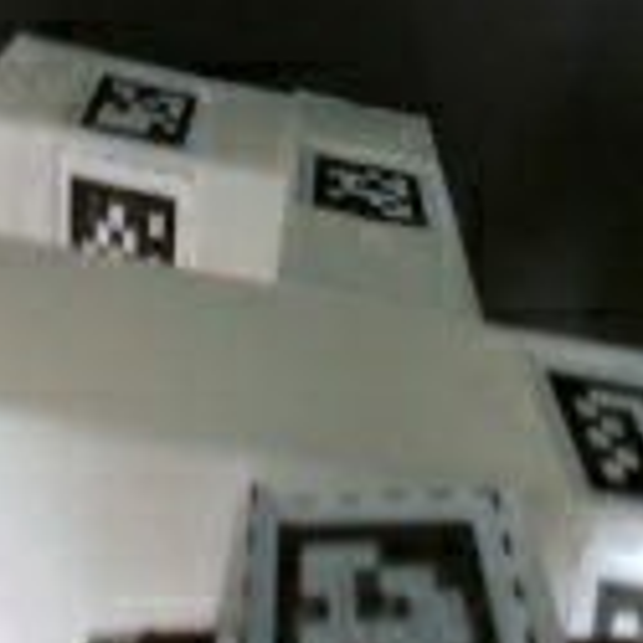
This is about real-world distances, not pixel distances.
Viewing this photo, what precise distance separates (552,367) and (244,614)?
0.057m

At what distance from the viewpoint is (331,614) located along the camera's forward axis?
0.068 m

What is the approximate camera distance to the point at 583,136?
7.16 inches

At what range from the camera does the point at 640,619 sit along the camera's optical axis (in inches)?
3.56

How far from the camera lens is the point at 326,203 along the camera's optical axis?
14.0 cm

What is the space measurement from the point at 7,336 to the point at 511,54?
0.395 ft

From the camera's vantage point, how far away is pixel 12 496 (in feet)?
0.282

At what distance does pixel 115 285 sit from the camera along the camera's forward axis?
4.13 inches

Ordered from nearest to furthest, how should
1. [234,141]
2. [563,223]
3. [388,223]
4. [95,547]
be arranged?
[95,547], [388,223], [234,141], [563,223]

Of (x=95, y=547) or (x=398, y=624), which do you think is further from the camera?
(x=95, y=547)

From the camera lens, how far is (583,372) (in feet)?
0.362

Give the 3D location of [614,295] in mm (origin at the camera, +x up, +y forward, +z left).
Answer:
(3, 190, -69)

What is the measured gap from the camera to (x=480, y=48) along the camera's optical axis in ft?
0.584

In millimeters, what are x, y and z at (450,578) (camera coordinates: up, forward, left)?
(-12, 70, -11)

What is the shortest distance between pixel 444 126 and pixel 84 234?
0.079 metres

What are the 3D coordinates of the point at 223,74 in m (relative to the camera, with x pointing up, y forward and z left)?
(0.031, 0.179, 0.022)

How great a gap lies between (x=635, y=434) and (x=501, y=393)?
17 mm

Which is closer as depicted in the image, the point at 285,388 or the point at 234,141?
the point at 285,388

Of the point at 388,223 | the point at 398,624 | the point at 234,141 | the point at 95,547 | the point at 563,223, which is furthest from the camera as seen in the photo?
the point at 563,223

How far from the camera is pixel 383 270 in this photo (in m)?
0.125

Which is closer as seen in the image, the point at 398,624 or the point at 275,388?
the point at 398,624

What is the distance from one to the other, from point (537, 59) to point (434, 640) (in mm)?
128

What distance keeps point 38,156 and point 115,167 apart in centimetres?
1.4
